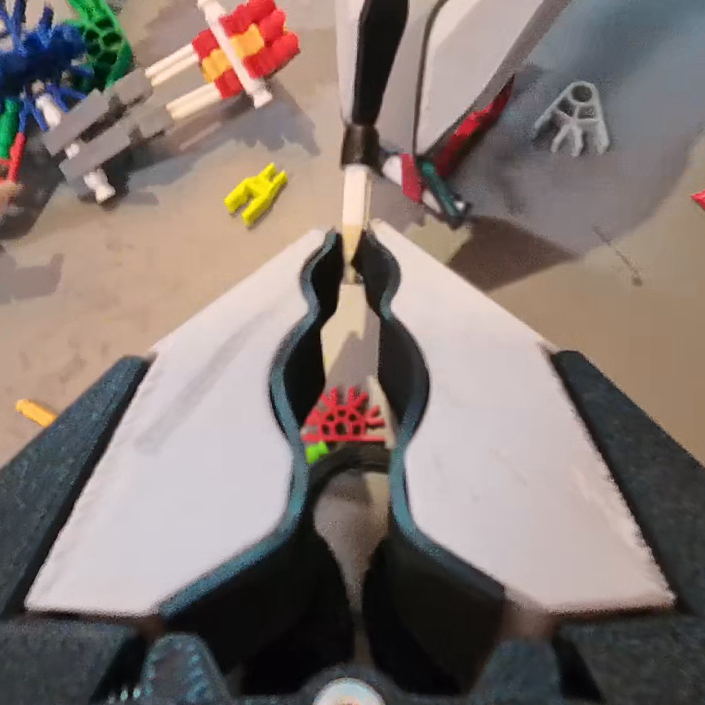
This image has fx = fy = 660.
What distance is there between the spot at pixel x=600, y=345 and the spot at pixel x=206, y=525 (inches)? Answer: about 5.4 inches
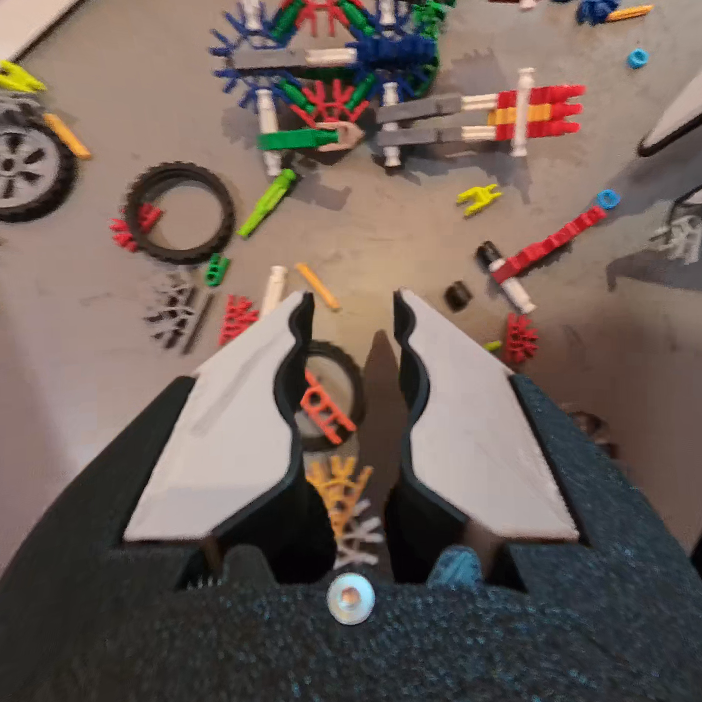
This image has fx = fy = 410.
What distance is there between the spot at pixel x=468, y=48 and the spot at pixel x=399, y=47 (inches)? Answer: about 2.8 inches
